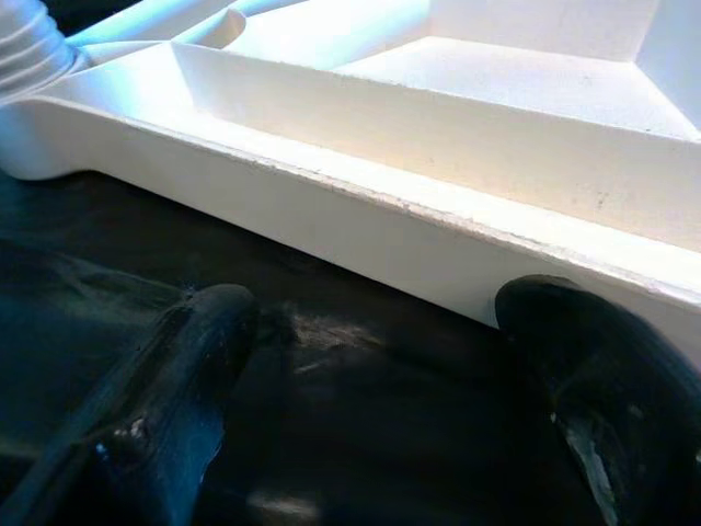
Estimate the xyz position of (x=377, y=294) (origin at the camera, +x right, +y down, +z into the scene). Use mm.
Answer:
(8, 10, 126)

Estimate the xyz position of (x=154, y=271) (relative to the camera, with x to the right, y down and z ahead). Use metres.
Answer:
(-0.063, 0.004, 0.143)

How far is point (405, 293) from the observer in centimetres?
12.4

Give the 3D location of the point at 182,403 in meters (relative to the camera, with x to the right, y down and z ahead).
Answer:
(-0.024, 0.021, 0.064)

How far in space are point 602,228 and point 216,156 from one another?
0.116 m

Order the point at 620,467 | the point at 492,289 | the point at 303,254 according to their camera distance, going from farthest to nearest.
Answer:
1. the point at 303,254
2. the point at 492,289
3. the point at 620,467

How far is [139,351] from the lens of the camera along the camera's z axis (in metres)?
0.067

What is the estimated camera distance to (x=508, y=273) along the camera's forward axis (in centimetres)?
9.3

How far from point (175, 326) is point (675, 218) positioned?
0.128 meters

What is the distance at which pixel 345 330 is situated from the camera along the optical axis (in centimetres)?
11.8

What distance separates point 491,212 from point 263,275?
75mm

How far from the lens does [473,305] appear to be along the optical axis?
104 millimetres

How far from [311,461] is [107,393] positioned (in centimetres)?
4.8

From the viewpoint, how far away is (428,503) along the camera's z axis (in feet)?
0.274

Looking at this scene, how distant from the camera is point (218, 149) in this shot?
0.125 m

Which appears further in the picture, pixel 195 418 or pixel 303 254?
pixel 303 254

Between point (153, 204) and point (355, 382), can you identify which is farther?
point (153, 204)

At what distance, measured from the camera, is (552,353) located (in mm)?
79

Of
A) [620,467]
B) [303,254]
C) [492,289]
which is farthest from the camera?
[303,254]

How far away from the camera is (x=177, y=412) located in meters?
0.063

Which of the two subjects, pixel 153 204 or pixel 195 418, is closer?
pixel 195 418

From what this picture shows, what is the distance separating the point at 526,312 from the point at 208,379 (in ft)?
0.196

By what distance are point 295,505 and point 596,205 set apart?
0.114m
